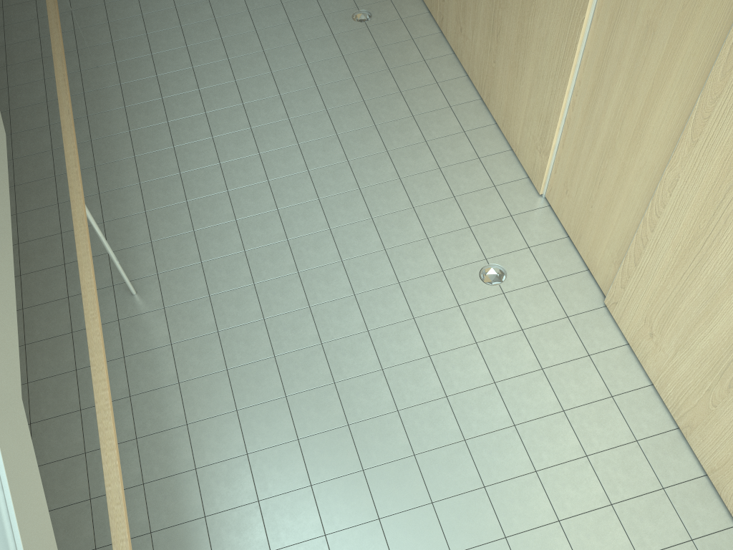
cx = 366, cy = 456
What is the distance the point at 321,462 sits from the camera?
12.1 ft

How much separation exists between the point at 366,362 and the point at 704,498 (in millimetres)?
2166

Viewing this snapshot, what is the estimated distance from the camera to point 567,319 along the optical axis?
4036 millimetres

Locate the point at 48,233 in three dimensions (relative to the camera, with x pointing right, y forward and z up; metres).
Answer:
(-2.41, 4.60, 1.69)

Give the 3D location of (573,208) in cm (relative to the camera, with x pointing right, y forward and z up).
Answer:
(142, 416, 170)

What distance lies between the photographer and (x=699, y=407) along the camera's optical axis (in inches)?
134

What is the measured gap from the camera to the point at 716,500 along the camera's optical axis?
3454 mm

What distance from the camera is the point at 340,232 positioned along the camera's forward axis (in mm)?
4463

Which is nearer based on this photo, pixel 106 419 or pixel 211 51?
pixel 106 419

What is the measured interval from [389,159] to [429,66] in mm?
1174

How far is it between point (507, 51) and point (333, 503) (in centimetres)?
350

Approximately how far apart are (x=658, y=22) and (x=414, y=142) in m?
2.20

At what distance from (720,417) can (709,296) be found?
643 mm

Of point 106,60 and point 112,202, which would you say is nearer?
point 112,202

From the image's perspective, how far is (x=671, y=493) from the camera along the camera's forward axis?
3486 millimetres

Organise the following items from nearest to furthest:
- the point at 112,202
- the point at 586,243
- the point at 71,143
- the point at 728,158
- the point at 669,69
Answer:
the point at 728,158, the point at 669,69, the point at 71,143, the point at 586,243, the point at 112,202

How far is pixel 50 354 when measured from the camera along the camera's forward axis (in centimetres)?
412

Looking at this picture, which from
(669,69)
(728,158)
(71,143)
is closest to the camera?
(728,158)

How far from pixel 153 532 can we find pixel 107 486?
0.87 metres

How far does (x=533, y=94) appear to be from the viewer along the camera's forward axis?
165 inches

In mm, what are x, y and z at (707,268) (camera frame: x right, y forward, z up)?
(1701, 3032, 942)

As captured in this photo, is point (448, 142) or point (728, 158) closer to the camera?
point (728, 158)

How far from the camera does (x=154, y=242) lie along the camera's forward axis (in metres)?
4.51
